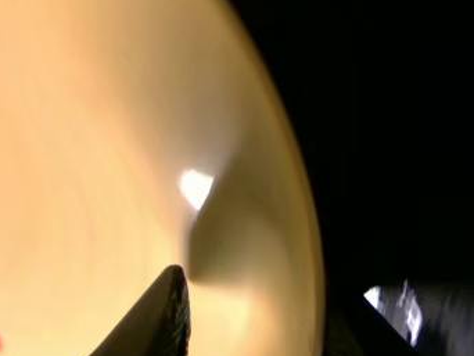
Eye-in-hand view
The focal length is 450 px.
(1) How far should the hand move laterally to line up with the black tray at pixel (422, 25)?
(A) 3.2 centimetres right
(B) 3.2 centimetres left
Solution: (A)
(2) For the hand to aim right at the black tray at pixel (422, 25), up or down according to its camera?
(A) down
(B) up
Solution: (B)
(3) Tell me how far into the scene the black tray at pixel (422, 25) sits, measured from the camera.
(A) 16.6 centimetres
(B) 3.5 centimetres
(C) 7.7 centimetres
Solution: (C)
